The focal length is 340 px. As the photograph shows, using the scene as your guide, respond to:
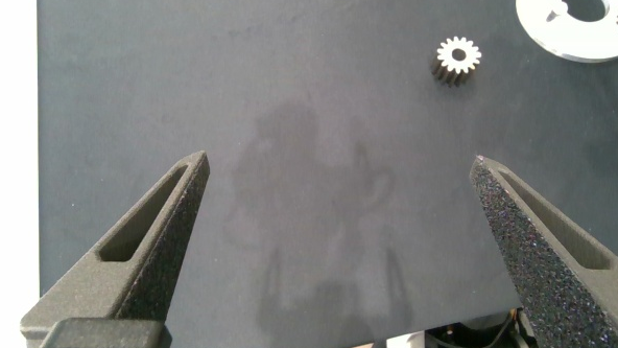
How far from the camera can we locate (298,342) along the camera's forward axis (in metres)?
0.301

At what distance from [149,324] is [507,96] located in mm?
392

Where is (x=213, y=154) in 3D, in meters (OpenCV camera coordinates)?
(-0.098, -0.020, 0.350)

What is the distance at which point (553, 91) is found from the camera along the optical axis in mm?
352

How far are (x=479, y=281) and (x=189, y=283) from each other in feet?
0.882

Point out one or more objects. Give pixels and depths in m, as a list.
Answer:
- loose gear (459, 59): 0.346 m

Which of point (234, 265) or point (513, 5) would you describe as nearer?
point (234, 265)

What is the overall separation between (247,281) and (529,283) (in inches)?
10.40

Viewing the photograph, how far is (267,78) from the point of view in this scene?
370mm

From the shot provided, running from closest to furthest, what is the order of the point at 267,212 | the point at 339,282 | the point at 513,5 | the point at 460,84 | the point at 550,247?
the point at 550,247, the point at 339,282, the point at 267,212, the point at 460,84, the point at 513,5

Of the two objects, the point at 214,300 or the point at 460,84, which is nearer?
the point at 214,300

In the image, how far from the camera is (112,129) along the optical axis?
1.183 ft

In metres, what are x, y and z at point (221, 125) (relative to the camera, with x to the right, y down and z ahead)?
(-0.092, -0.051, 0.358)

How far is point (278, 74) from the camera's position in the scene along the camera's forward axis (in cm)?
37.0

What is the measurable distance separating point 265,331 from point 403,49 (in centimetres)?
32.1

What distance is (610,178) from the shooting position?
1.072 ft

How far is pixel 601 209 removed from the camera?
32.0 centimetres

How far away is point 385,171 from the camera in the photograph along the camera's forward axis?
337 millimetres
